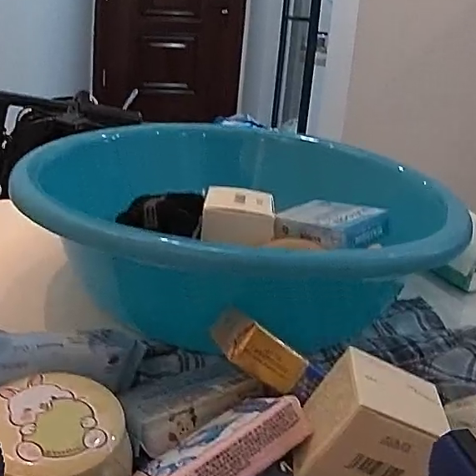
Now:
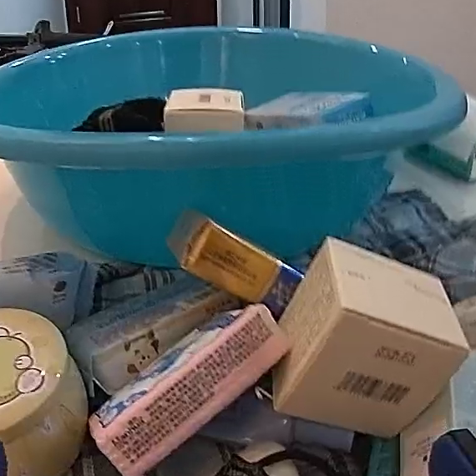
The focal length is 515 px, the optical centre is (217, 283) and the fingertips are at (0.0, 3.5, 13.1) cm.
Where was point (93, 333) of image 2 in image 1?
[140, 403]
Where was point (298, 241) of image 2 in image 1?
[316, 341]
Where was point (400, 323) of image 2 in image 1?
[402, 419]
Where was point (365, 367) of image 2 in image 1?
[371, 451]
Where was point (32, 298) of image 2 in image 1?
[89, 366]
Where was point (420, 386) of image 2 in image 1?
[412, 469]
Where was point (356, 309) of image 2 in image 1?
[369, 406]
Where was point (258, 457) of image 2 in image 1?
out of view
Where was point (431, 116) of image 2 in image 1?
[441, 242]
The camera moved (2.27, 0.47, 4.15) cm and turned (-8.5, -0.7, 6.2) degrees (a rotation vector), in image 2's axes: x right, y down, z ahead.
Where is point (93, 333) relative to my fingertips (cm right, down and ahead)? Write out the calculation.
In image 1: (140, 403)
Lens distortion: small
With the camera's turn undone = (140, 403) rotated by (8.5, 0.7, -6.2) degrees = (157, 332)
Disparity in x = 157 - 93 = 64 px
Pixels from centre = 157 - 217 = -60 px
Depth = (focal length · move right - pixels from centre · move ahead) / disparity = (515 · 2.27 - (-60) · 4.15) / 64 = (1169.05 - (-249)) / 64 = 1418.05 / 64 = 22.2 cm
Right of the camera ≈ -5.5 cm
Down from the camera ≈ 2.2 cm
From the fingertips = (right, down, depth) - fingertips = (-5.5, 2.2, 22.2) - (0.0, 3.5, 13.1) = (-5.5, -1.3, 9.1) cm
Between the fingers? no
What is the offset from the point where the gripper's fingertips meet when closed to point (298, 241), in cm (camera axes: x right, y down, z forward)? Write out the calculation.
In image 1: (316, 341)
Lens distortion: small
With the camera's turn undone = (316, 341) rotated by (8.5, 0.7, -6.2) degrees = (324, 253)
Disparity in x = 324 - 298 = 26 px
Pixels from centre = 324 - 217 = 107 px
Depth = (focal length · move right - pixels from centre · move ahead) / disparity = (515 · 2.27 - 107 · 4.15) / 26 = (1169.05 - 444.05) / 26 = 725 / 26 = 27.9 cm
Right of the camera = (x - centre x) · depth / focal length = (298 - 217) · 27.9 / 515 = 4.4 cm
Down from the camera = (y - centre y) · depth / focal length = (241 - 283) · 27.9 / 515 = -2.3 cm
From the fingertips = (right, down, depth) - fingertips = (4.4, -2.3, 27.9) - (0.0, 3.5, 13.1) = (4.4, -5.8, 14.8) cm
Between the fingers? no
